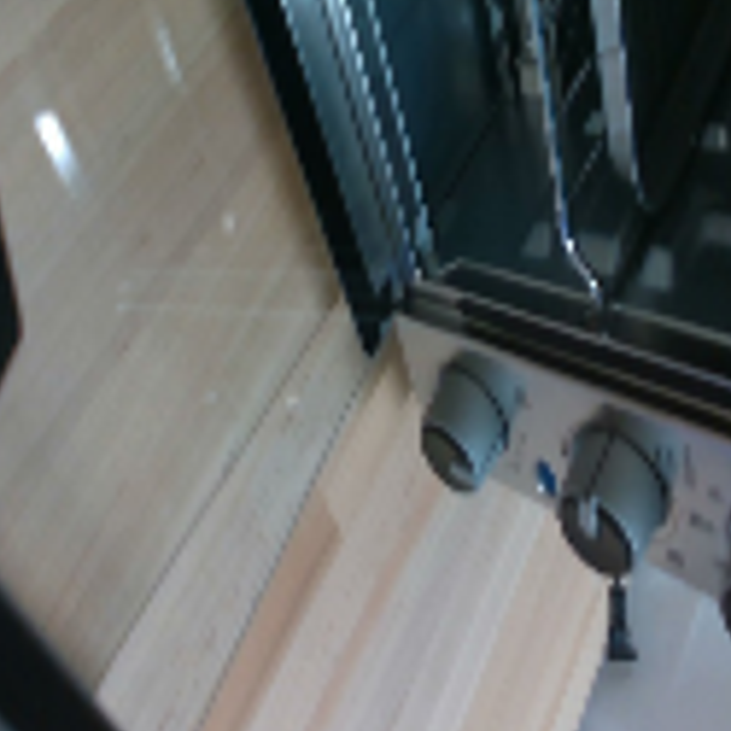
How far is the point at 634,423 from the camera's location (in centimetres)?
25.5

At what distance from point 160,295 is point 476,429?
0.417 feet

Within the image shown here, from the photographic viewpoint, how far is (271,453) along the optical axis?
11.60 inches

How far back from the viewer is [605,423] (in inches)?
10.34

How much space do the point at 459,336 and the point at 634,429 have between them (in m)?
0.072

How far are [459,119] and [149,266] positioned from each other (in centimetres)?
14.9

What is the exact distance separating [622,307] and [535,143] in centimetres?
8.1

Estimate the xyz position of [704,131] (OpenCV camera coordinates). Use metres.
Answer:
(0.131, -0.068, 0.282)

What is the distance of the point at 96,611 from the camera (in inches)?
9.63

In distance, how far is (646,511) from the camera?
0.253 meters

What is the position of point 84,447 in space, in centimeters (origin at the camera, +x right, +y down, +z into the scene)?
(-9.0, 2.0, 23.4)

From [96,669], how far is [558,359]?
0.182 meters

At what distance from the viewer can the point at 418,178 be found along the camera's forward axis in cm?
30.4

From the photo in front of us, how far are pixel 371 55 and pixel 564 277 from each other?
0.097 metres

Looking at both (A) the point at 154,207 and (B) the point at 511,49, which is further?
(B) the point at 511,49

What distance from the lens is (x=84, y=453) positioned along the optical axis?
23.4 cm

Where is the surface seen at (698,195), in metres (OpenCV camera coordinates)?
(0.123, -0.047, 0.270)

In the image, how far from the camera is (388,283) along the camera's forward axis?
30.2cm

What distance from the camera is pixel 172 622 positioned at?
270 mm
